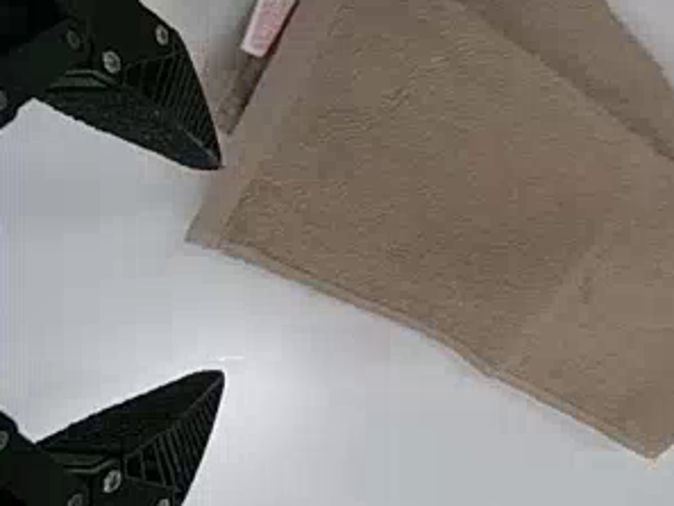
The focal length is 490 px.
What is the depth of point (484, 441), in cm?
37.3
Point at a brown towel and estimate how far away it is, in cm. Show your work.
Location: (441, 187)
Endpoints: (461, 351), (584, 93)
Apparent span = √((584 - 461)² + (351 - 93)²) = 286 px
Real span ≈ 16.6 cm
Depth = focal length × real span / apparent span = 490 × 16.6 / 286 = 28.4 cm
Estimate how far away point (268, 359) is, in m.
0.31
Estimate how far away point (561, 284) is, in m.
0.30
